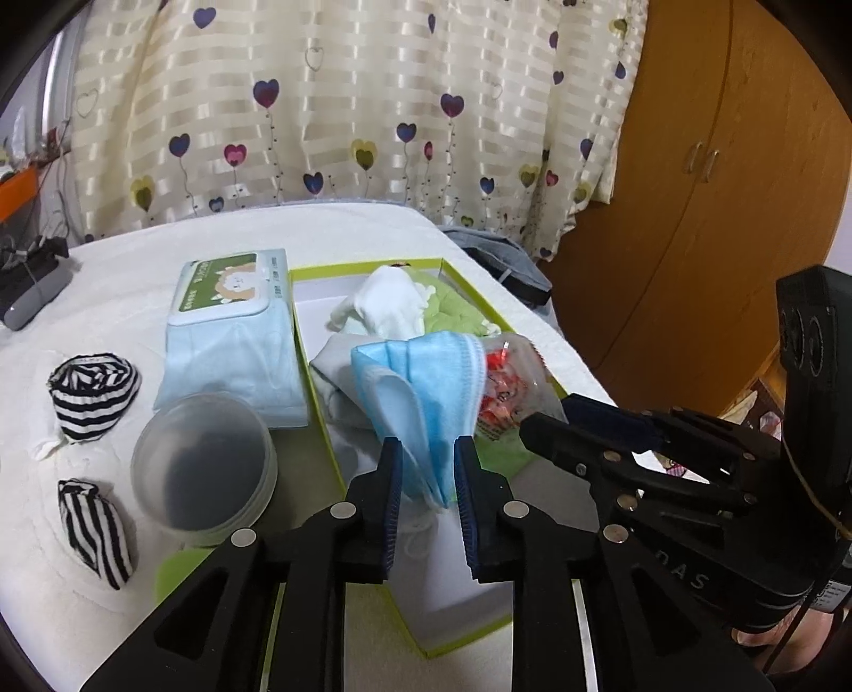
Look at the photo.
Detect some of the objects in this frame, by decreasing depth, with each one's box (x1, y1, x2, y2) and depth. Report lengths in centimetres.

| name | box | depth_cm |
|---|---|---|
| gray cloth | [440, 226, 562, 334] | 74.9 |
| green cloth | [404, 267, 490, 336] | 24.6 |
| white cloth | [330, 266, 429, 340] | 20.8 |
| gray cloth | [310, 366, 373, 431] | 17.7 |
| wet wipes package | [154, 249, 308, 428] | 15.1 |
| green-rimmed white box | [289, 258, 554, 657] | 13.6 |
| clear plastic container | [131, 393, 277, 546] | 10.7 |

